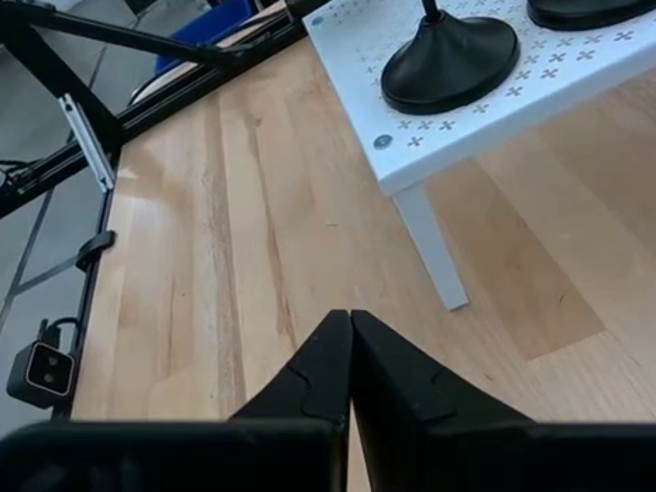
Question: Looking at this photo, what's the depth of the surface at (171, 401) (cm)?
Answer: Estimated at 36.4 centimetres.

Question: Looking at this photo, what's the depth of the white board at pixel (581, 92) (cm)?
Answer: Estimated at 20.3 centimetres.

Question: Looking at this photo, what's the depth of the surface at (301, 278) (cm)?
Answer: Estimated at 38.6 centimetres.

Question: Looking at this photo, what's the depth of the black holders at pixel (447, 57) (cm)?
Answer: Estimated at 21.8 centimetres.

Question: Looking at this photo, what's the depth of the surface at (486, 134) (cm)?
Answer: Estimated at 20.9 centimetres.

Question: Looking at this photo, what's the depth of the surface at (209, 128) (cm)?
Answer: Estimated at 62.4 centimetres.

